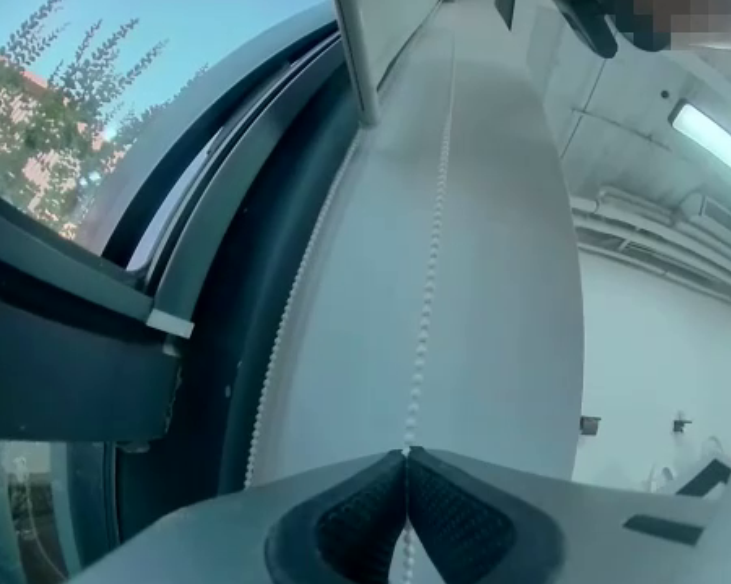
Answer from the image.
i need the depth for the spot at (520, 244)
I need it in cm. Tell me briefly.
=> Close to 17.1 cm.
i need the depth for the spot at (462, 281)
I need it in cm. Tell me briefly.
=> Close to 17.0 cm.
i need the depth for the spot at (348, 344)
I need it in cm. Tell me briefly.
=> Close to 17.2 cm.
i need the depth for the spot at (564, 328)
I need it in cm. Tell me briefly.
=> Close to 13.8 cm.
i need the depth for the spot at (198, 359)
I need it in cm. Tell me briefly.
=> Close to 15.2 cm.
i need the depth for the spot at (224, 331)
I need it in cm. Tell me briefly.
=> Close to 15.6 cm.
